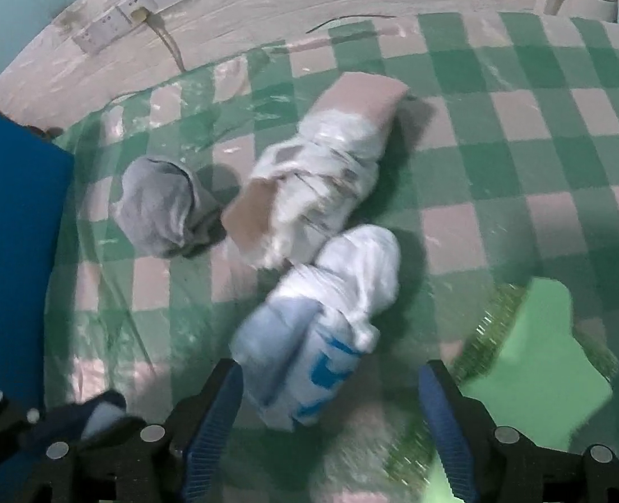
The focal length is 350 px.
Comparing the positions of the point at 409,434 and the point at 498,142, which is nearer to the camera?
the point at 409,434

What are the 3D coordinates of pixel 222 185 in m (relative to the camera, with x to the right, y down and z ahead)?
(-0.054, -0.041, 0.207)

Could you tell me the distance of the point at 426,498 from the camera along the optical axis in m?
0.12

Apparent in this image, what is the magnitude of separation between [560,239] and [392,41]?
0.512ft

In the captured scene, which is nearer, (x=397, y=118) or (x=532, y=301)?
(x=532, y=301)

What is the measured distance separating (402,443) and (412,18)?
24.4 cm

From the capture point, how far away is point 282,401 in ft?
0.40

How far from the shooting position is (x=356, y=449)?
0.14 meters

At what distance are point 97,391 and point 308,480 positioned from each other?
149 millimetres

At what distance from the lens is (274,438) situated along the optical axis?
0.506 feet

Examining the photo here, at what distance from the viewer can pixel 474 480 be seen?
58 millimetres

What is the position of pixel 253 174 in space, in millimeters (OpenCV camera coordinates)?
(-27, -37, 162)

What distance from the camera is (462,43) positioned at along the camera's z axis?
17.6cm

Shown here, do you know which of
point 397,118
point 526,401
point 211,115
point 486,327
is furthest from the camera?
point 211,115

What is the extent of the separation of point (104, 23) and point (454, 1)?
0.80 meters

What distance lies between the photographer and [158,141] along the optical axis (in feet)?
0.76

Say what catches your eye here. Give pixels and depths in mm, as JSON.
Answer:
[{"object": "light green cloth", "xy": [531, 354], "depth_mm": 118}]

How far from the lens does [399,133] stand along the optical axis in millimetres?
184
